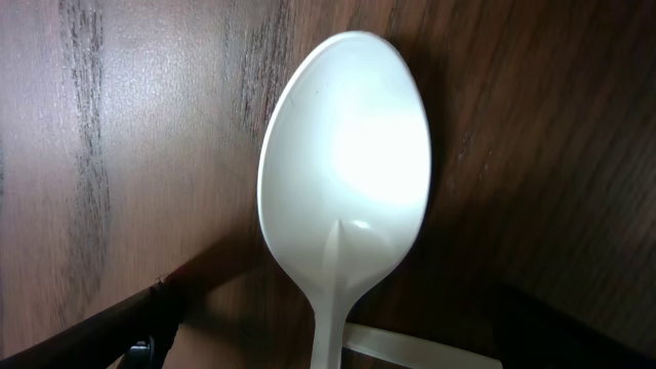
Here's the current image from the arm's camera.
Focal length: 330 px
Pixel 540,17 lies at roughly 7 centimetres from the camera.
Straight-line distance, pixel 134,136 to pixel 75,214: 3 centimetres.
The distance separating pixel 460,281 and pixel 556,226 is roughly 3 centimetres.
Looking through the camera, pixel 134,136 is about 8 centimetres away.
As far as I can tell, pixel 556,226 is 9 centimetres from the camera.
The distance between the camera and pixel 460,281 comes out to 9 centimetres.
The distance from the camera to pixel 499,205 is 9 centimetres.
Pixel 75,214 has a depth from the camera of 9 centimetres.
